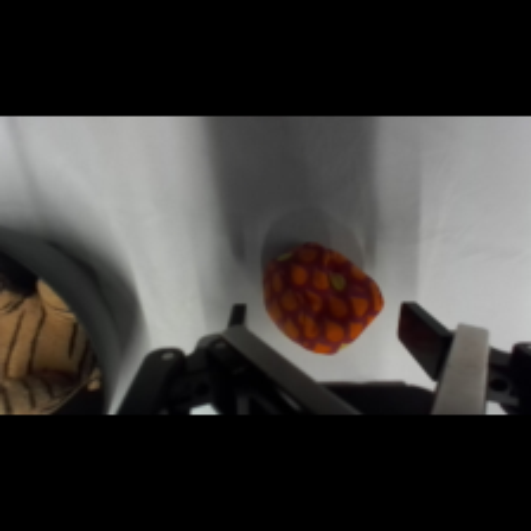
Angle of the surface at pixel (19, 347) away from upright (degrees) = 51°
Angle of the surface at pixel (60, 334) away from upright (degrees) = 43°
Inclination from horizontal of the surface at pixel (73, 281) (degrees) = 75°
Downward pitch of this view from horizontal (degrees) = 76°
